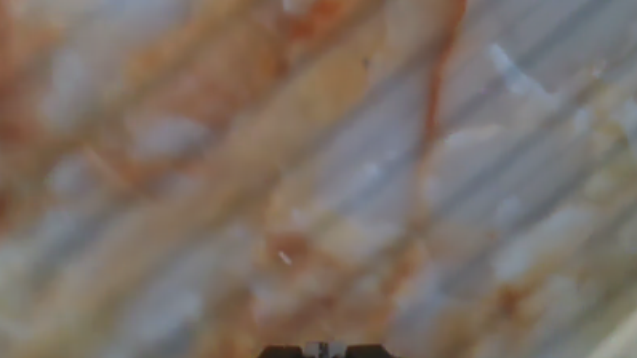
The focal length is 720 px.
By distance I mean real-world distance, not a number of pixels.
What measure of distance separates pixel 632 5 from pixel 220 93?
8.96 inches

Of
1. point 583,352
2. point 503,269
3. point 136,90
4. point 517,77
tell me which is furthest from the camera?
point 583,352

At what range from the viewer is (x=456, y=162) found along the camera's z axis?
0.40m

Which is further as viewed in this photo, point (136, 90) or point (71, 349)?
point (71, 349)

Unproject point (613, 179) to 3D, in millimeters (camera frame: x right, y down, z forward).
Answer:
(172, 0, 418)

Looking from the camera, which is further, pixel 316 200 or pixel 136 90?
pixel 316 200

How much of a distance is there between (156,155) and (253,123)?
0.05 meters

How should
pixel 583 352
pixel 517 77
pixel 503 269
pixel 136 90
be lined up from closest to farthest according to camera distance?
pixel 136 90 → pixel 517 77 → pixel 503 269 → pixel 583 352

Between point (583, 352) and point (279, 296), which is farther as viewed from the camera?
point (583, 352)

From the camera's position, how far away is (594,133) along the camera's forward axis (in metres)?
0.41

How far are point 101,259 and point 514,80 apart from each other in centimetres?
23.7

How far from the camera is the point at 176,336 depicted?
398 mm

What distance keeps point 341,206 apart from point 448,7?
0.12 meters

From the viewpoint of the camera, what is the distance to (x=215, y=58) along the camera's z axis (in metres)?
0.35

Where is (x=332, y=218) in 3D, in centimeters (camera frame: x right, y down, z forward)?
(0.7, 2.1, 39.3)

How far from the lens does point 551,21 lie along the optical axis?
381 millimetres

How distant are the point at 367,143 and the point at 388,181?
0.083ft

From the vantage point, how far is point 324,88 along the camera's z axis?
370mm

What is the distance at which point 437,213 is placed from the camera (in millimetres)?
404

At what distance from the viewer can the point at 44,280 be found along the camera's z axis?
1.229ft

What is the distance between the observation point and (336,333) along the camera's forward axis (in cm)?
41.7

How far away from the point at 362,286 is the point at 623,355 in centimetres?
17.4

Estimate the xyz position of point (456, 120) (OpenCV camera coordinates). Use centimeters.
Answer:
(7.5, -3.2, 38.9)
